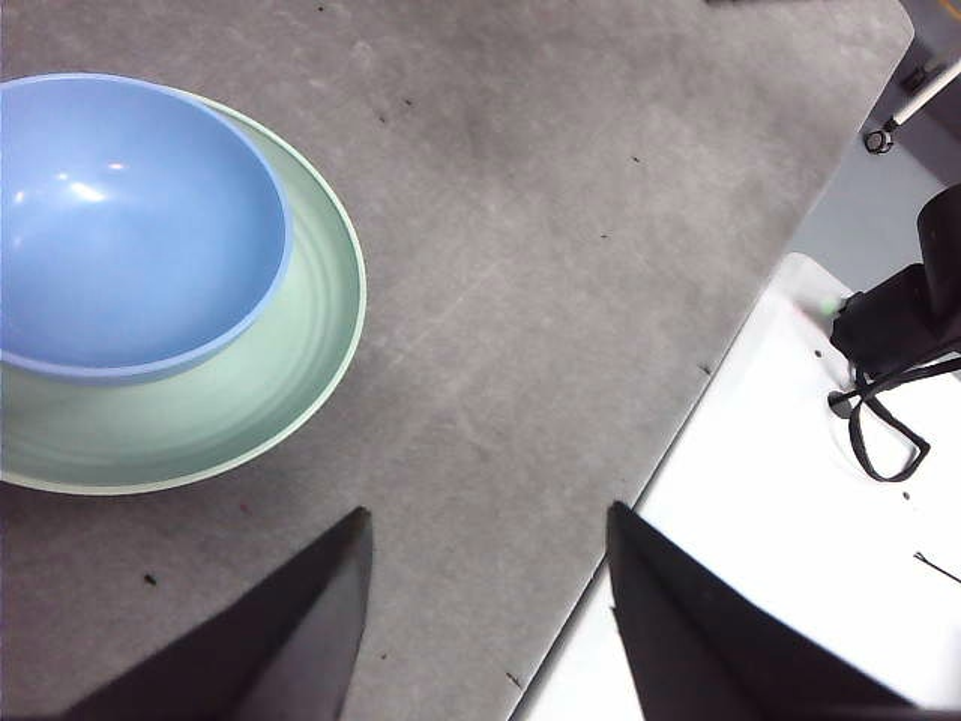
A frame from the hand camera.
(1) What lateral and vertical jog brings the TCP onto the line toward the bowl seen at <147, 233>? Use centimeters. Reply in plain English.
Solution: The sideways and vertical offset from the gripper's axis to the bowl seen at <147, 233> is 14.3 centimeters to the left and 2.1 centimeters up.
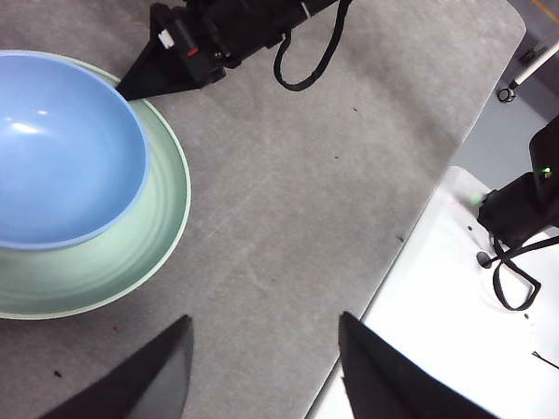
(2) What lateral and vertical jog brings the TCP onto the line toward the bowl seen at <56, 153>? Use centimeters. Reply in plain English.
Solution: The sideways and vertical offset from the gripper's axis to the bowl seen at <56, 153> is 15.1 centimeters to the left and 1.2 centimeters up.
